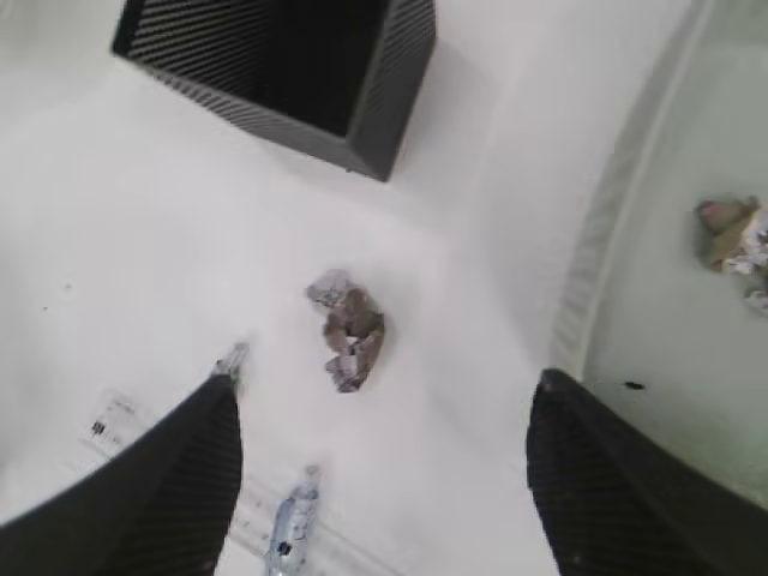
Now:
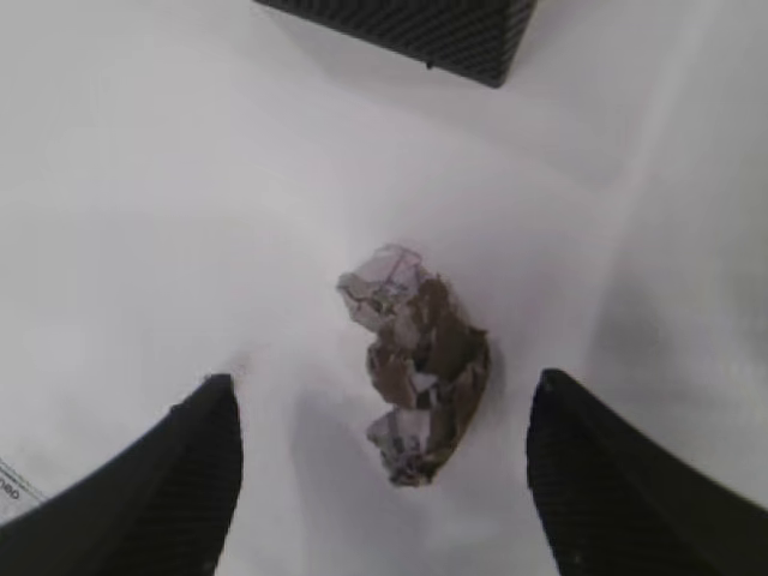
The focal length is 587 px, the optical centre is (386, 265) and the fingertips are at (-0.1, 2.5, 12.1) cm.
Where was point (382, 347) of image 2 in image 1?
[329, 324]
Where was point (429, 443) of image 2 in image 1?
[356, 371]
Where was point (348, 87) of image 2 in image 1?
[305, 182]
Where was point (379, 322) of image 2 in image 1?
[328, 311]
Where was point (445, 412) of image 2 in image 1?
[362, 355]
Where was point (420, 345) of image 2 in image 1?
[348, 322]
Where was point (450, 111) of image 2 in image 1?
[361, 195]
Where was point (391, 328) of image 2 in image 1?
[334, 314]
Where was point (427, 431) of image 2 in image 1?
[355, 365]
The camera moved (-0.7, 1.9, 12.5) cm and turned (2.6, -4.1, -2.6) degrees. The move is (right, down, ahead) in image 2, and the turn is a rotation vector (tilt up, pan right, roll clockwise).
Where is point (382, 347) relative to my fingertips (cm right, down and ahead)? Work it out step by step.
Match in image 1: (329, 324)
Lens distortion: small
Corrected for the turn = (329, 324) rotated by (-2.6, 4.1, 2.6) degrees = (368, 349)
Parallax in x = 368 − 382 = -14 px
Pixels from centre = 368 − 386 = -18 px
Depth = (focal length × move right − pixels from centre × move ahead) ÷ parallax = (587 × (-0.7) − (-18) × 12.5) ÷ (-14) = (-410.9 − (-225)) ÷ (-14) = -185.9 ÷ (-14) = 13.3 cm
Right of the camera = (x − centre x) × depth ÷ focal length = (382 − 386) × 13.3 ÷ 587 = -0.1 cm
Down from the camera = (y − centre y) × depth ÷ focal length = (347 − 265) × 13.3 ÷ 587 = 1.9 cm
From the fingertips = (right, down, depth) − fingertips = (-0.1, 1.9, 13.3) − (-0.1, 2.5, 12.1) = (0.0, -0.6, 1.2) cm
Is that point where the fingertips would close? maybe
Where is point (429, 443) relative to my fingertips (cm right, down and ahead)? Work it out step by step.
Match in image 1: (356, 371)
Lens distortion: small
Corrected for the turn = (356, 371) rotated by (-2.6, 4.1, 2.6) degrees = (393, 398)
Parallax in y = 398 − 443 = -45 px
Pixels from centre = 398 − 265 = 133 px
Depth = (focal length × move down − pixels from centre × move ahead) ÷ parallax = (587 × 1.9 − 133 × 12.5) ÷ (-45) = (1115.3 − 1662.5) ÷ (-45) = -547.2 ÷ (-45) = 12.2 cm
Right of the camera = (x − centre x) × depth ÷ focal length = (429 − 386) × 12.2 ÷ 587 = 0.9 cm
Down from the camera = (y − centre y) × depth ÷ focal length = (443 − 265) × 12.2 ÷ 587 = 3.7 cm
From the fingertips = (right, down, depth) − fingertips = (0.9, 3.7, 12.2) − (-0.1, 2.5, 12.1) = (1.0, 1.2, 0.1) cm
Is that point where the fingertips would close? yes
